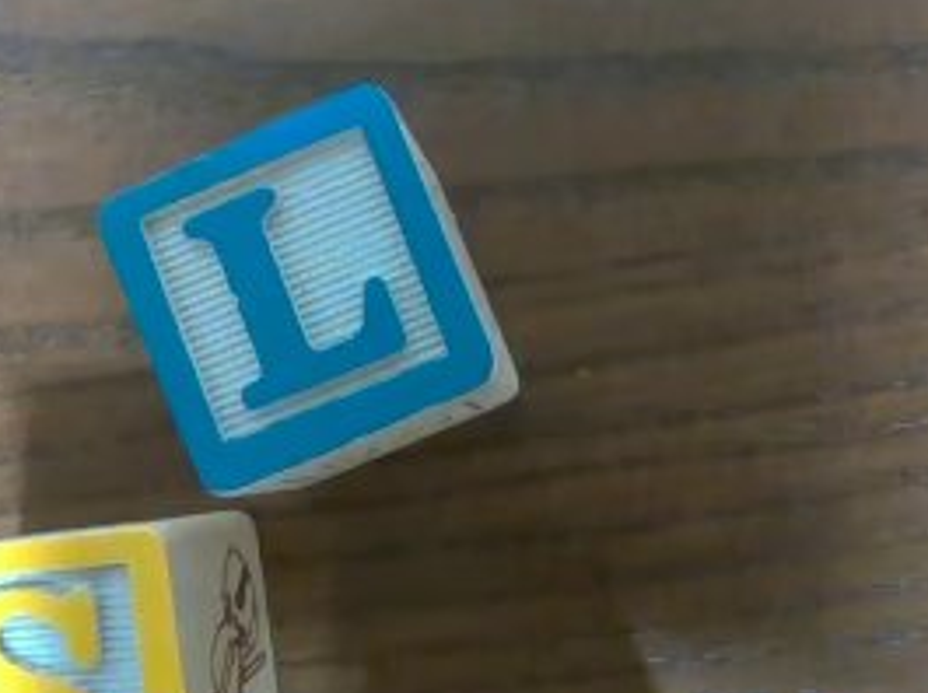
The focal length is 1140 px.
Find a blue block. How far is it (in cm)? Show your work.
Pixel: (313, 316)
Edges: (154, 361), (457, 233)
Span in pixels = √((457 − 154)² + (361 − 233)²) = 329 px
Actual span ≈ 3.0 cm
Depth = focal length × actual span ÷ span in pixels = 1140 × 3.0 ÷ 329 = 10.4 cm
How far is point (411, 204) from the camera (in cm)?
10.3
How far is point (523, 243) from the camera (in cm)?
13.2
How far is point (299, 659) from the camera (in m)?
0.136
